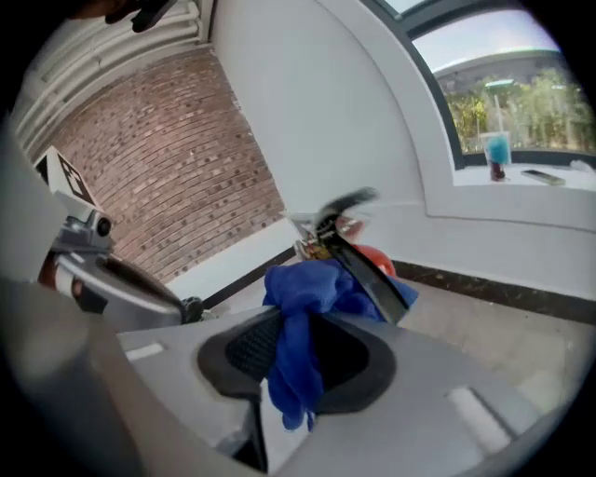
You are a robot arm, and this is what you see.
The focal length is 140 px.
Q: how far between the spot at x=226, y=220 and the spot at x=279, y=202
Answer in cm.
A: 48.1
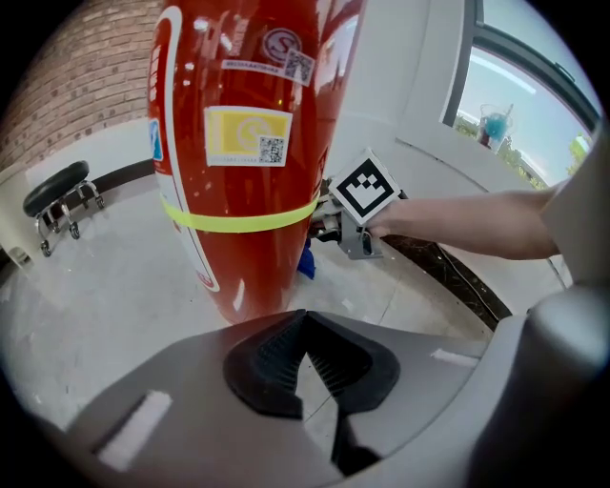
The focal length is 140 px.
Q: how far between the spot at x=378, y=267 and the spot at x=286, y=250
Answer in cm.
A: 34.2
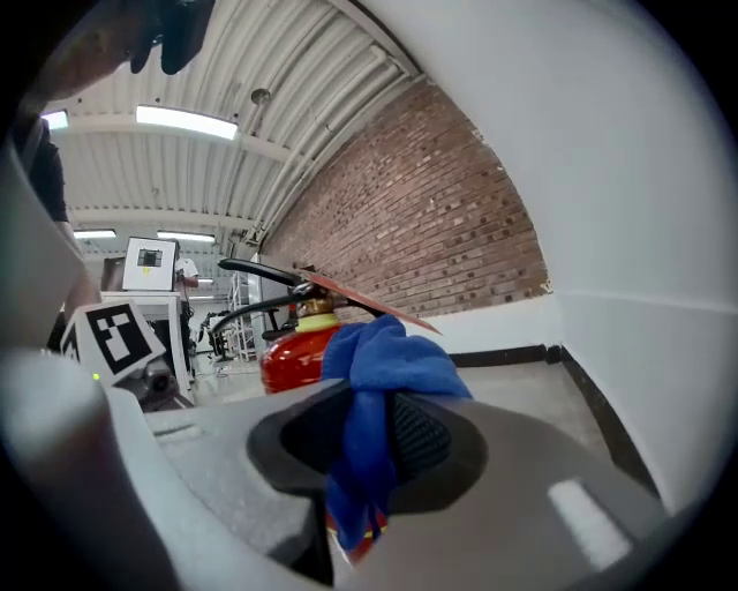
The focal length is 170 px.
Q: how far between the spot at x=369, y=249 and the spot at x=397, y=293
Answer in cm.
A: 49.6
